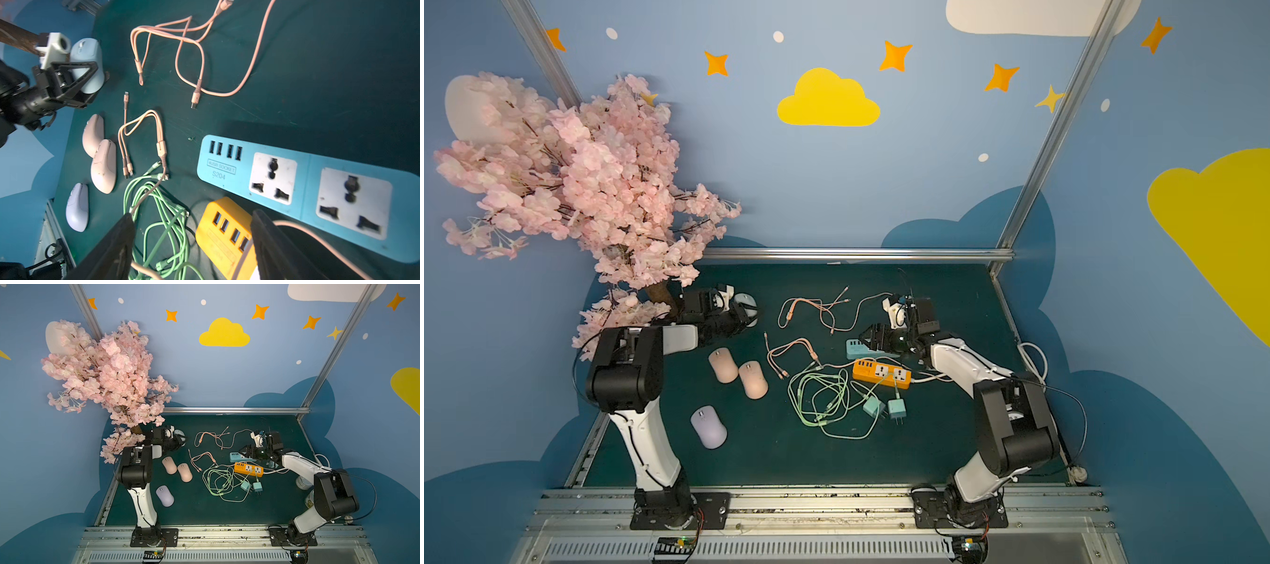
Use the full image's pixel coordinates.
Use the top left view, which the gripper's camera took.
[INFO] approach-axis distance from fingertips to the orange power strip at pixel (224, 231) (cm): 4.0
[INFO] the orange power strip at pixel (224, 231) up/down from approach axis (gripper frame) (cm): down by 6.6
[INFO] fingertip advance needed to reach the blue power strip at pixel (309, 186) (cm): 3.3
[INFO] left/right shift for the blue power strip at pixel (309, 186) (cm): right by 9.2
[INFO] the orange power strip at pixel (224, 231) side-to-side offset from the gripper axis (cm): right by 3.5
